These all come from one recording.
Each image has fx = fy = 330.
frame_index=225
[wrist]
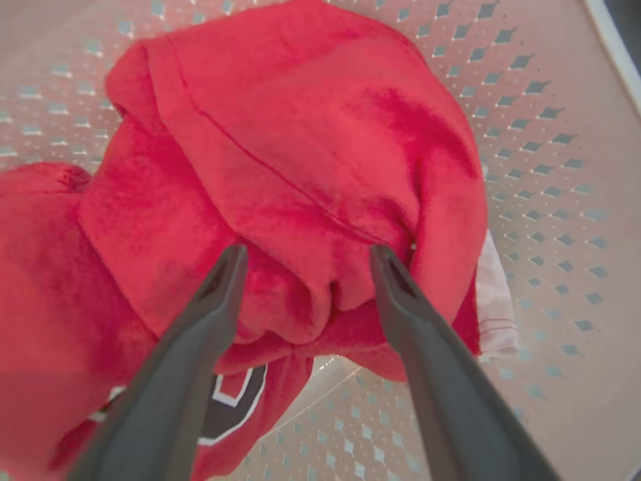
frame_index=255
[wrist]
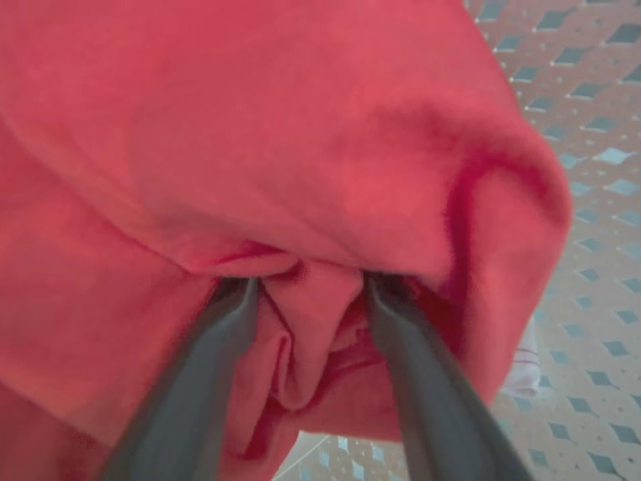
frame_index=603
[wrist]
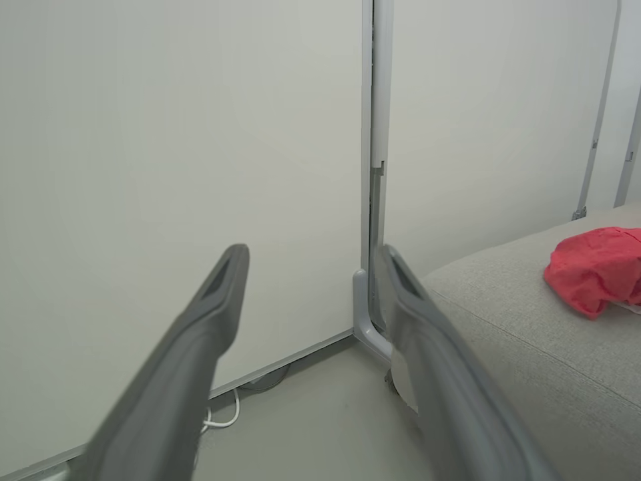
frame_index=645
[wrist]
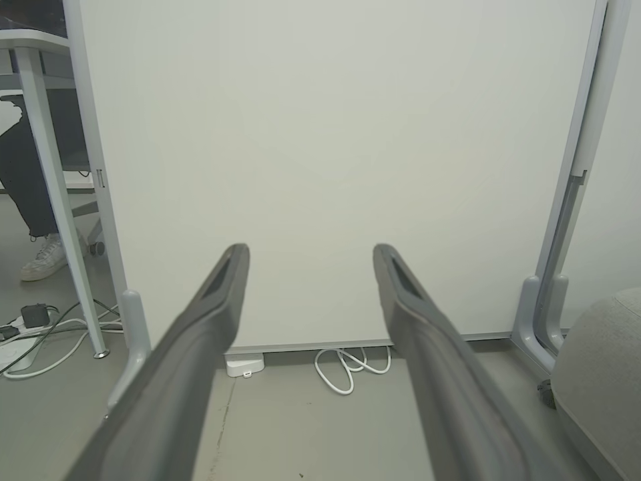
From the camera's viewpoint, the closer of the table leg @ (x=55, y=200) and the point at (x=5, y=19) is the point at (x=5, y=19).
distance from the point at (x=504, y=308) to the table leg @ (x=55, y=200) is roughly 44.8 in
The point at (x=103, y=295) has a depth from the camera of 46.0 in.
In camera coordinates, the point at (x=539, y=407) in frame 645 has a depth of 28.6 in.
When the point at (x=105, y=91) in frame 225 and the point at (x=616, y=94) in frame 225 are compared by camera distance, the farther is the point at (x=105, y=91) in frame 225.
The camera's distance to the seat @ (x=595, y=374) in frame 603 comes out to 13.3 in.
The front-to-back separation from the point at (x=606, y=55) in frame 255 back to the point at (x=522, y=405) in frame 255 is 1.5 in.
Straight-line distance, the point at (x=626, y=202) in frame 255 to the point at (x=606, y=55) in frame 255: 2.0 in.
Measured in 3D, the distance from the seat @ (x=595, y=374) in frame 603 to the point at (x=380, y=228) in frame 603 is 20.5 in.
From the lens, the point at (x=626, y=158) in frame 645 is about 27.7 in away.
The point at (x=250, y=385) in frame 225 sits 5.5 in from the camera.
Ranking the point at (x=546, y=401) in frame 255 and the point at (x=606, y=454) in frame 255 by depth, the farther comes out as the point at (x=546, y=401) in frame 255.
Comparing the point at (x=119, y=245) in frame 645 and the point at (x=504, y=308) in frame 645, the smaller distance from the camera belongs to the point at (x=119, y=245) in frame 645.
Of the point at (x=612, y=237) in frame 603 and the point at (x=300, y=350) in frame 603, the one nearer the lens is the point at (x=612, y=237) in frame 603.
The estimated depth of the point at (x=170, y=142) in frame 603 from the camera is 20.3 in.
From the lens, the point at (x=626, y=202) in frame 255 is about 4.2 in away.
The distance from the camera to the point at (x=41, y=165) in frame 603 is 17.3 in.
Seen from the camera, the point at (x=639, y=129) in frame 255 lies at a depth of 3.6 in.
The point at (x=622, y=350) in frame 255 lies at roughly 4.3 in from the camera.
